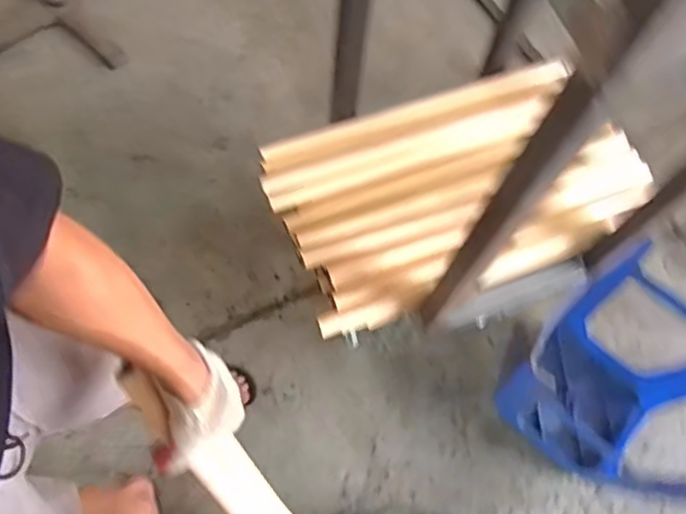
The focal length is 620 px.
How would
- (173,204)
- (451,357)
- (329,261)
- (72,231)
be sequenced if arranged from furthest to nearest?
(173,204), (451,357), (329,261), (72,231)

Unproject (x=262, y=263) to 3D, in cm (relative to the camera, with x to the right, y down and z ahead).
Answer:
(-19.6, 1.5, 151.3)

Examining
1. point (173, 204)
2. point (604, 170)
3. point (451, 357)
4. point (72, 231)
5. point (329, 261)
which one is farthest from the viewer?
point (173, 204)

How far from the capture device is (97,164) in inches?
60.12

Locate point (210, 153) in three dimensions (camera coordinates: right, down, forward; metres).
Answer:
(-0.341, -0.266, 1.585)

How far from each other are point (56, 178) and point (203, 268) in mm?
1183

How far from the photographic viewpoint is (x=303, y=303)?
143.0 centimetres

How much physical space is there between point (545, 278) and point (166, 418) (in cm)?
74.0

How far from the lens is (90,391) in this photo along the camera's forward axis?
2.371 feet

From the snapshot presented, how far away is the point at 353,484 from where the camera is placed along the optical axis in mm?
1340

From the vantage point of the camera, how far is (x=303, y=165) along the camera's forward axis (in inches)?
40.95

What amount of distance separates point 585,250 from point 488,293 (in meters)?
0.177

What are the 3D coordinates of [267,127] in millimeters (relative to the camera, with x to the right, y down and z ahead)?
(-198, -340, 1618)

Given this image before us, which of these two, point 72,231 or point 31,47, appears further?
point 31,47

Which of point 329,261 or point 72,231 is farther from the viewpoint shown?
point 329,261

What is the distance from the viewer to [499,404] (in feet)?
4.272

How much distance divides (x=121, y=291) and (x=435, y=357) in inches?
40.64

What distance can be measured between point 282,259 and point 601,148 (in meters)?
0.750

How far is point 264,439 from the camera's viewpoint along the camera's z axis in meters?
1.364

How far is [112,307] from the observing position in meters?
0.443

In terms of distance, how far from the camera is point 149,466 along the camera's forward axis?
1.362 metres

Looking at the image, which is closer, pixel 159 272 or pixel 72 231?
pixel 72 231

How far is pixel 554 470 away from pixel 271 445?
614mm
